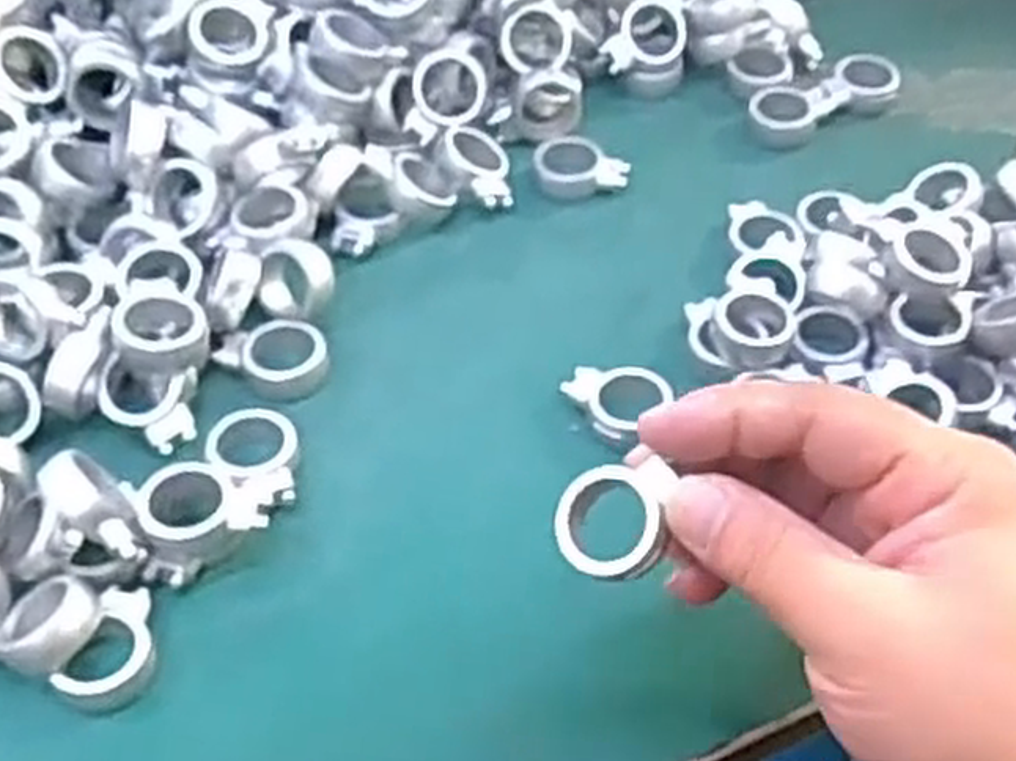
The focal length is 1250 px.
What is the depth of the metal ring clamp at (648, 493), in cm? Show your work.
Edges: (637, 451), (637, 577)
True span: about 2.9 cm
Span in the image = 577 - 451 = 126 px
Distance = focal length * true span / span in the image = 1250 * 2.9 / 126 = 28.8 cm
